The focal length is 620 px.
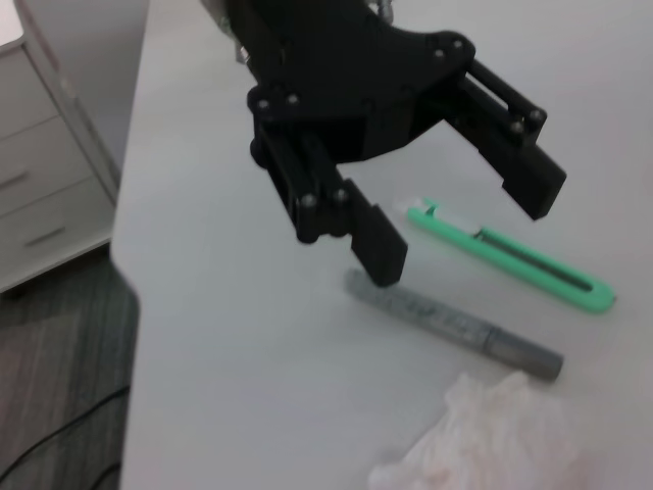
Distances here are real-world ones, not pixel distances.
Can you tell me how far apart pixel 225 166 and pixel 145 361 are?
0.16 metres

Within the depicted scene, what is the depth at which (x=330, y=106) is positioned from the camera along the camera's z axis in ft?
0.61

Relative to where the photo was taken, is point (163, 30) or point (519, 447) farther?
point (163, 30)

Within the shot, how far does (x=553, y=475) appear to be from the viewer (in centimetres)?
25.2

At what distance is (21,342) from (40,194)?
1.200 feet

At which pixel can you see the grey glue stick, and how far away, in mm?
(454,327), 294 mm

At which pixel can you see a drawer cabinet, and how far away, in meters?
(46, 174), 1.444 meters

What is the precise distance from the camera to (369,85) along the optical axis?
0.634 feet

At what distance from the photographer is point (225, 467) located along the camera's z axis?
0.28 m

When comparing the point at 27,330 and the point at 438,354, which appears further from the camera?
the point at 27,330

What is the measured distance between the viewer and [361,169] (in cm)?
40.5

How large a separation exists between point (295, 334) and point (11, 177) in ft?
4.29

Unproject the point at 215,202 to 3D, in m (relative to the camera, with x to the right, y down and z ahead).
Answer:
(-0.078, -0.029, 0.408)

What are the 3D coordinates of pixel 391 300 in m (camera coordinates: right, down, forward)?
(0.029, 0.027, 0.312)

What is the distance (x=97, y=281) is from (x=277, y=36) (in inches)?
60.46

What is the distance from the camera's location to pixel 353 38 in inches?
8.03

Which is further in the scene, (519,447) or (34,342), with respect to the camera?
(34,342)

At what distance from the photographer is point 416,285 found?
1.085 feet

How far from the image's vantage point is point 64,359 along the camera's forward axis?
1.45 metres
